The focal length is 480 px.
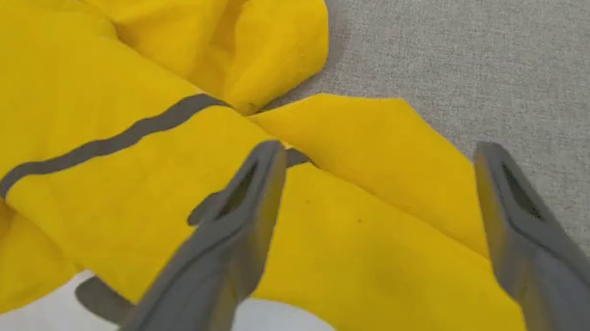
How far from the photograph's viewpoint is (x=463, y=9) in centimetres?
22.3

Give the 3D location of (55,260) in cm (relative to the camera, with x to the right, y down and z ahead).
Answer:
(-6.4, 2.5, 14.7)

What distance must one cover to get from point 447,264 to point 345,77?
9.6 centimetres

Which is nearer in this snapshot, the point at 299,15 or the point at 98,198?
the point at 98,198

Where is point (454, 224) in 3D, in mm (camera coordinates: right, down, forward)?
(51, 19, 152)

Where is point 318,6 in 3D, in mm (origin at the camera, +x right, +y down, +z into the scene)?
(9, -69, 203)

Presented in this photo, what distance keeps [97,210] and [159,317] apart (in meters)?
0.082

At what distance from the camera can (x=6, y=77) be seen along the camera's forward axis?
173 millimetres

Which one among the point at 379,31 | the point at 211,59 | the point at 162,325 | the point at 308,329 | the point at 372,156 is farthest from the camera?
the point at 379,31

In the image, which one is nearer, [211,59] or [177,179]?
[177,179]

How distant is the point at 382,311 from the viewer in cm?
13.2

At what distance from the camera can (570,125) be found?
0.183 metres

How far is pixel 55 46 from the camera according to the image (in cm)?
17.8

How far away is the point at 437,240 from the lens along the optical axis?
0.143m

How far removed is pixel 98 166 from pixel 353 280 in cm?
8.0

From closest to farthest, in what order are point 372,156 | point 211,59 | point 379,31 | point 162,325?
point 162,325 < point 372,156 < point 211,59 < point 379,31

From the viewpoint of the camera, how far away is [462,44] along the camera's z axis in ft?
0.688

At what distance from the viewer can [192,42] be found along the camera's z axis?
0.191 metres

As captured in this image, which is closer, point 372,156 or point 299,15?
point 372,156

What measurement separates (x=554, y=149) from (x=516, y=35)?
65 mm

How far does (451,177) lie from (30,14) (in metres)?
0.162

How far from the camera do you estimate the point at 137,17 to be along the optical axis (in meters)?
0.197

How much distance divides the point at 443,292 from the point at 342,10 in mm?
146
